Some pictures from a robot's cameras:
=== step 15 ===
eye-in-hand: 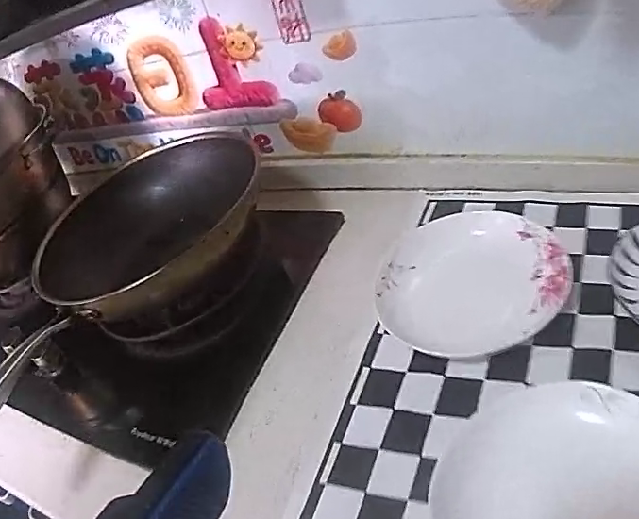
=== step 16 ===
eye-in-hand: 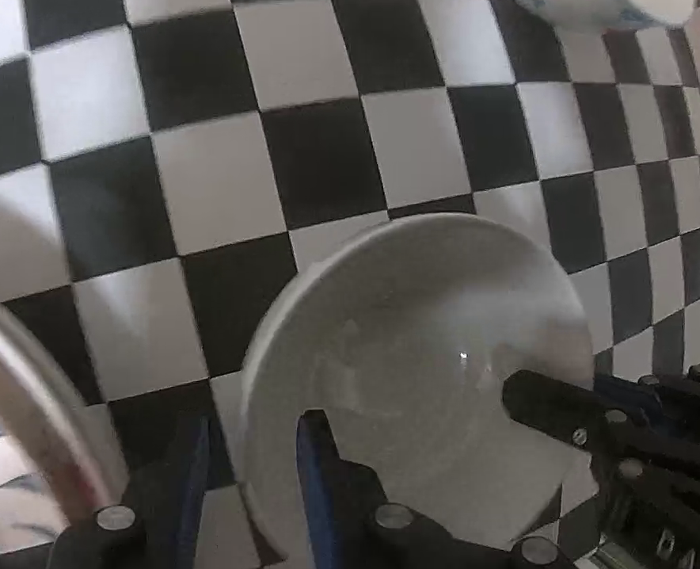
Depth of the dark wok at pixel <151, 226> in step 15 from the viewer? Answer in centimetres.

Estimated at 77.0 cm.

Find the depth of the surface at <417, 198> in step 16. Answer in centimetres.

About 18.5 cm.

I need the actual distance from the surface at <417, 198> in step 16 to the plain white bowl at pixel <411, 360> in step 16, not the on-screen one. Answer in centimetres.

Straight line: 6.1 cm.

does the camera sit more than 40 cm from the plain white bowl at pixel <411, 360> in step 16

No.

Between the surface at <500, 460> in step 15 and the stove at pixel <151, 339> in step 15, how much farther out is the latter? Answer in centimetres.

Close to 18.5 cm.

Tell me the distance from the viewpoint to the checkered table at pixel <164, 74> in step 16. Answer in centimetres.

Looks like 15.0 cm.

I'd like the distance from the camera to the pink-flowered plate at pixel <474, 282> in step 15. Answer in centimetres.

It's 64.6 cm away.

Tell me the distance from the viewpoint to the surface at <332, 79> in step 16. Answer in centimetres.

17.0 cm or so.

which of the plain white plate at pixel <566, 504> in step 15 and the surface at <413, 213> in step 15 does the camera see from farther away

The surface at <413, 213> in step 15.

